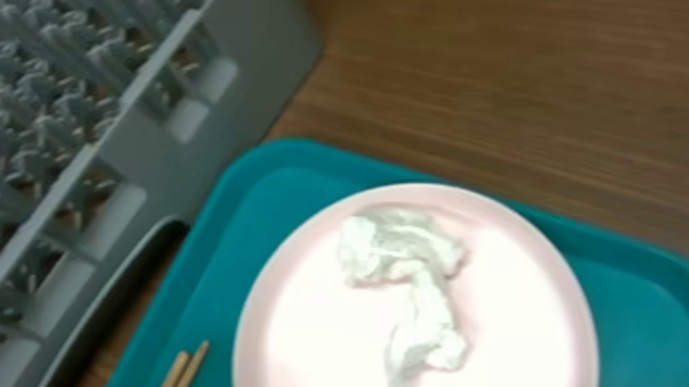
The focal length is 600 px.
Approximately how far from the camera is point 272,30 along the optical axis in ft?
1.268

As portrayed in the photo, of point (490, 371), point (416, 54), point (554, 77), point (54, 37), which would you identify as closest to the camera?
point (490, 371)

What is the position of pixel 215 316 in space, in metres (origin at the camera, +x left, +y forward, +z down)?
(0.080, 0.365, 0.076)

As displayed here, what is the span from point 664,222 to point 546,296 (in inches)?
3.09

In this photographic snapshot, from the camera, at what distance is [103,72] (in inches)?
17.52

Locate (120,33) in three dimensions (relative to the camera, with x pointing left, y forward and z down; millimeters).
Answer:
(178, 474, -126)

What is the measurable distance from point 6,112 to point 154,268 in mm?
210

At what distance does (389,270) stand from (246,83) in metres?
0.154

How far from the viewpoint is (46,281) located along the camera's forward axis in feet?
1.072

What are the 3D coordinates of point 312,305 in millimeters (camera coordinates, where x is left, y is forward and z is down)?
(18, 337, 64)

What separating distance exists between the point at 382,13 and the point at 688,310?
0.273 metres

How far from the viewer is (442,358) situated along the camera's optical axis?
29.8 centimetres

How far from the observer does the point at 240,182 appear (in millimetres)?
393

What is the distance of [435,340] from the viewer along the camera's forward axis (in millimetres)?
301

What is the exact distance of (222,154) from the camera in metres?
0.390

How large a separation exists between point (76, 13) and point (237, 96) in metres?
0.221

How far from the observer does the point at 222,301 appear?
36.8 cm

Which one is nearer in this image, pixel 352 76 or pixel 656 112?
pixel 656 112

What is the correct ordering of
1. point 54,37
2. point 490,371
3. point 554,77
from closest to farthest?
1. point 490,371
2. point 554,77
3. point 54,37

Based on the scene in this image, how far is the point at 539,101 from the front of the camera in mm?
364

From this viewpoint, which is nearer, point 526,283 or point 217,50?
point 526,283

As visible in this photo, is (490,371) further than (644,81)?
No

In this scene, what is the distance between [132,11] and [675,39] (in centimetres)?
35.9
